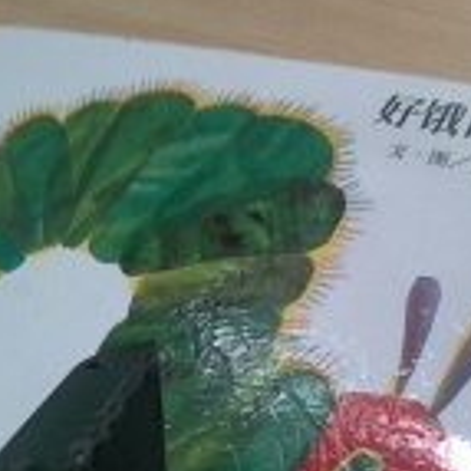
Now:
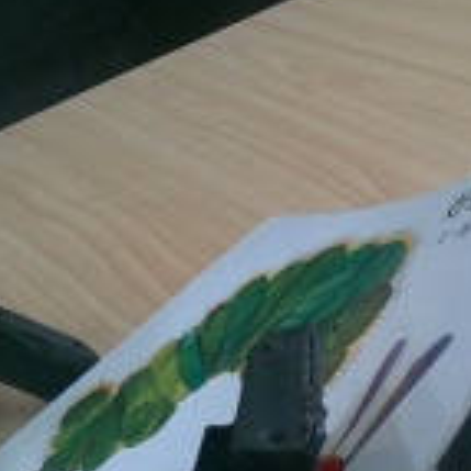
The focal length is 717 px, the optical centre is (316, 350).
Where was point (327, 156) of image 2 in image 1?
out of view
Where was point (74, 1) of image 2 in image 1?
out of view
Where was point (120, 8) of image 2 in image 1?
out of view
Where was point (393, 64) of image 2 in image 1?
out of view
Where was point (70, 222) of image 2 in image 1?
out of view
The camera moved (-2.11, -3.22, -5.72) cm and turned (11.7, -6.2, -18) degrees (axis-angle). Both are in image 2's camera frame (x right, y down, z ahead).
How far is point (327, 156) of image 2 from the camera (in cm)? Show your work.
In image 1: out of view, so can't triangulate
Depth by eye ≈ 36.0 cm
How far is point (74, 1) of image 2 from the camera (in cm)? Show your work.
In image 1: out of view, so can't triangulate
Depth by eye ≈ 109.7 cm
